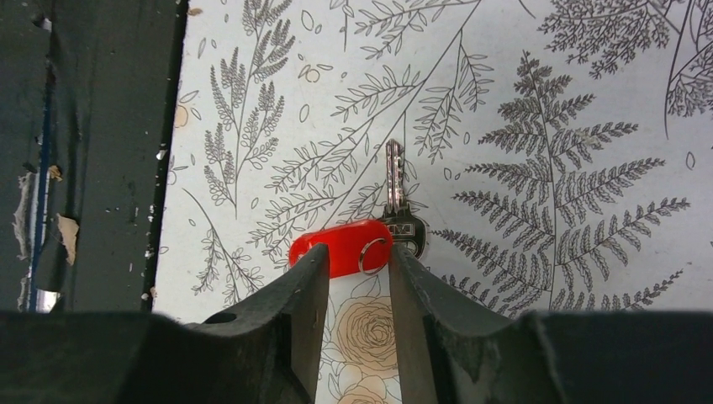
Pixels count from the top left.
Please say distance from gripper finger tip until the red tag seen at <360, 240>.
Distance is 0.3 in.
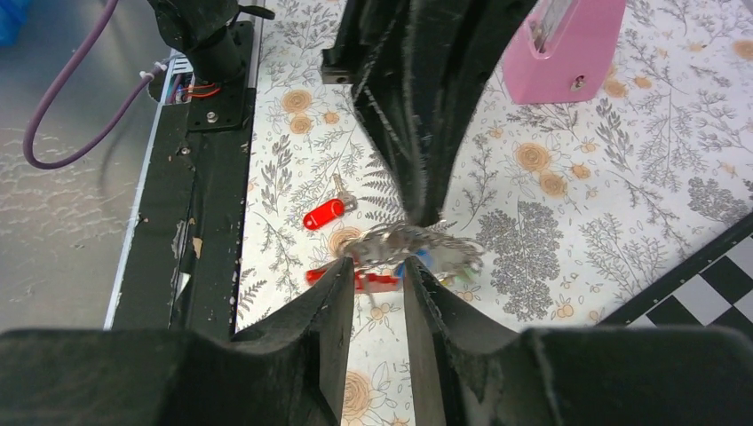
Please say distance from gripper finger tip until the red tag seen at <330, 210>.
Distance is 10.9 in.
